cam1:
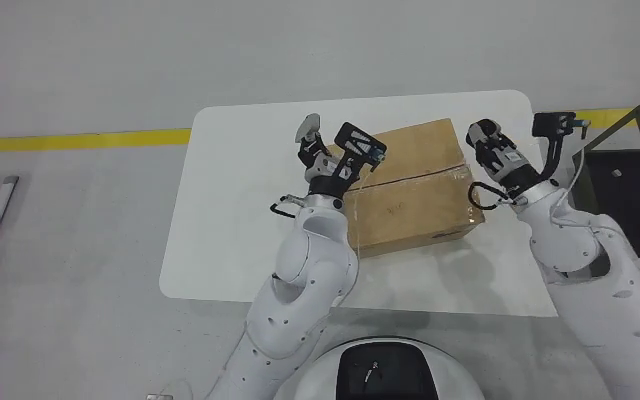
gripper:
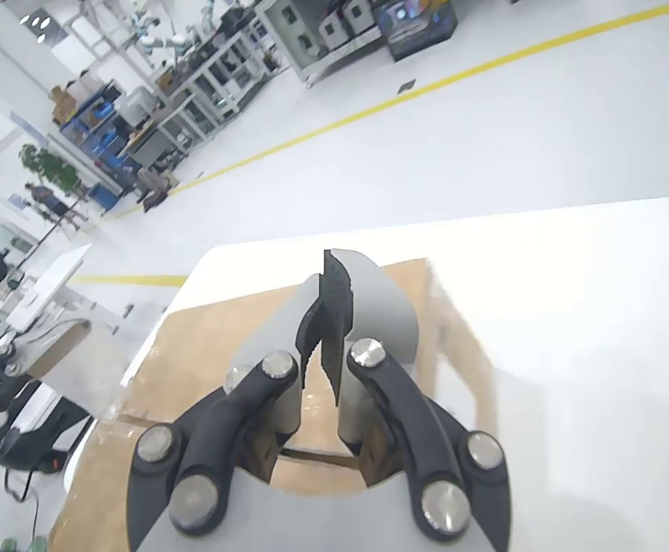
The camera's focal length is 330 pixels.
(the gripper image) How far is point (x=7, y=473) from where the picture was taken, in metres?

2.04 meters

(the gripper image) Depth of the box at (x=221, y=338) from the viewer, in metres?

0.29 meters

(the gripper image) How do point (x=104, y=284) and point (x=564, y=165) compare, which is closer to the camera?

point (x=564, y=165)

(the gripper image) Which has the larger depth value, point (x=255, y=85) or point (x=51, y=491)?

point (x=255, y=85)

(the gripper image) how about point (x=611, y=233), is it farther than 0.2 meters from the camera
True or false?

true

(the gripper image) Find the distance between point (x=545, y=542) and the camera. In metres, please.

0.21 meters

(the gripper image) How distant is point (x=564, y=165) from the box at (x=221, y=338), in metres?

1.31 meters

